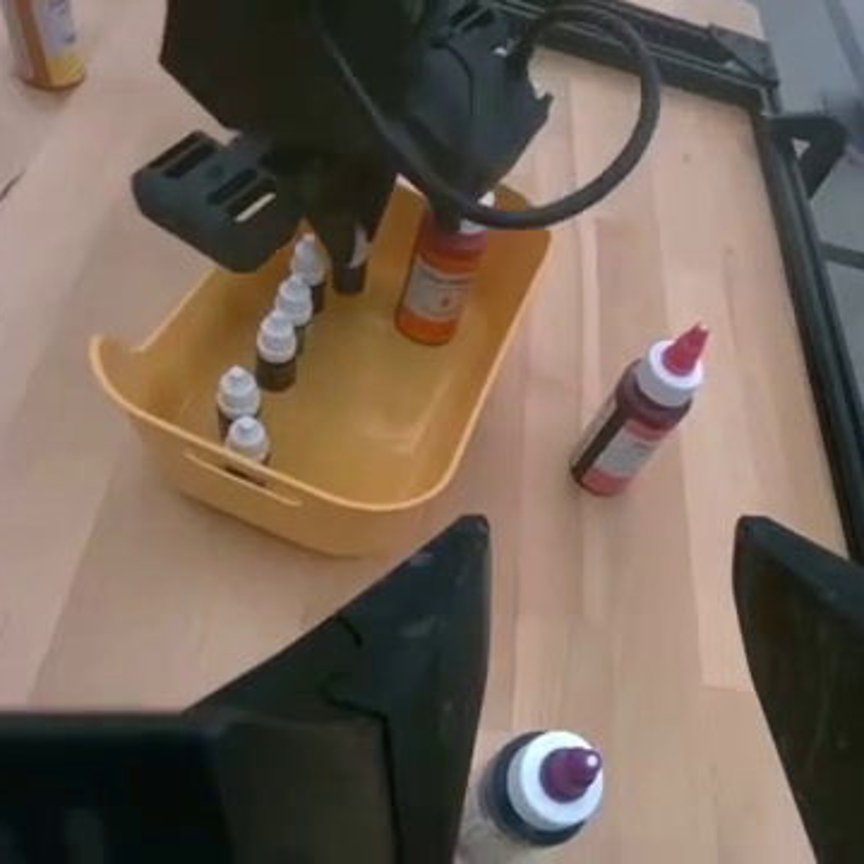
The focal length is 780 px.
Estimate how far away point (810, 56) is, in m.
2.742
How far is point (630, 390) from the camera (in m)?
0.360
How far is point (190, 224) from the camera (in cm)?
27.8
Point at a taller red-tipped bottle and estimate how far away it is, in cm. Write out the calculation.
Location: (646, 409)
Opposite edges: (617, 386), (673, 428)
Apparent size = sqrt((673 - 617)^2 + (428 - 386)^2) = 70 px
True size ≈ 3.2 cm
Depth = focal length * true size / apparent size = 780 * 3.2 / 70 = 35.7 cm
